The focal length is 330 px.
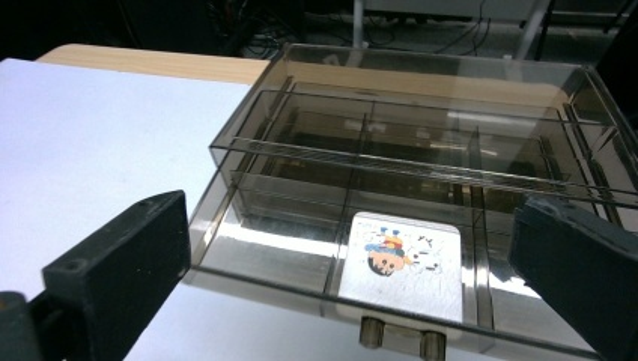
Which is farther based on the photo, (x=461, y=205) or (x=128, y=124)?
(x=128, y=124)

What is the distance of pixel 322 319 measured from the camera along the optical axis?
220 mm

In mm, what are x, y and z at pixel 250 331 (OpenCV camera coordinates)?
(-45, 101, 216)

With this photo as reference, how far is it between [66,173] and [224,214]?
0.241 m

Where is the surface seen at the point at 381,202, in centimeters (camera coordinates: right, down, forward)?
(3.7, 1.3, 19.3)

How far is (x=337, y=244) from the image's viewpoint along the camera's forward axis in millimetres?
176

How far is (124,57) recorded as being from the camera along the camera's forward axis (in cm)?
52.6

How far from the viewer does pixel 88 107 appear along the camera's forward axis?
40.4 centimetres

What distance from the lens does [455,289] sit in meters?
0.154

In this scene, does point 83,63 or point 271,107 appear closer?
point 271,107

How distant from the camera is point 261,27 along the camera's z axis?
64.86 inches

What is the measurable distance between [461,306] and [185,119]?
34.0 centimetres

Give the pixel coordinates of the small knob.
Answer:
(391, 334)

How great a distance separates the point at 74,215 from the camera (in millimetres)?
290

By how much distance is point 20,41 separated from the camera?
1.170 meters

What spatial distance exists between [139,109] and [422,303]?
0.390m

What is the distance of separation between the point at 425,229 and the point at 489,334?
61mm

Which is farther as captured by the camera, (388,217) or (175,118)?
(175,118)
